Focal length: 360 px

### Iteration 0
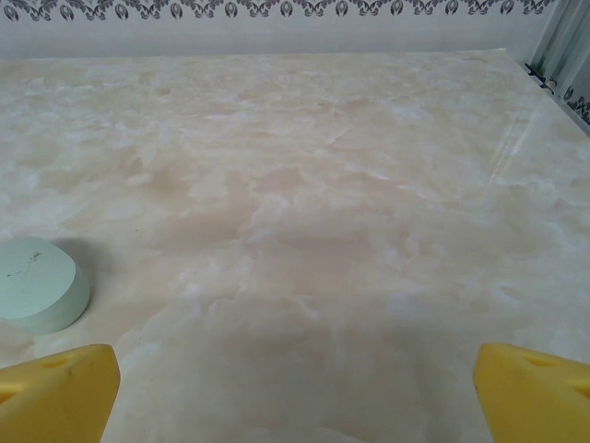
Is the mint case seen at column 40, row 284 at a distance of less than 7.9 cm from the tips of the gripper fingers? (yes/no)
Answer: No

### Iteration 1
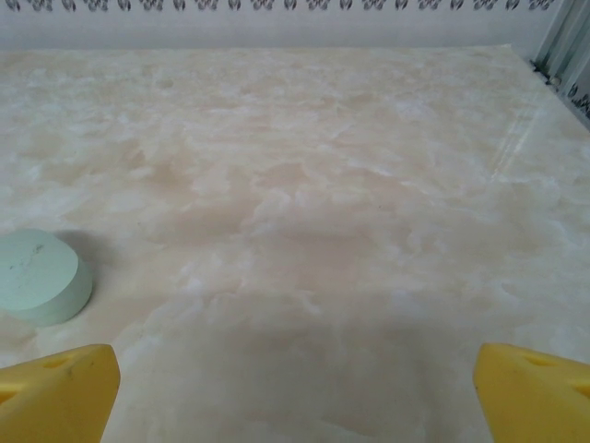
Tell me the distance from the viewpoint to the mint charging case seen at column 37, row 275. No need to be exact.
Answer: Around 18 cm
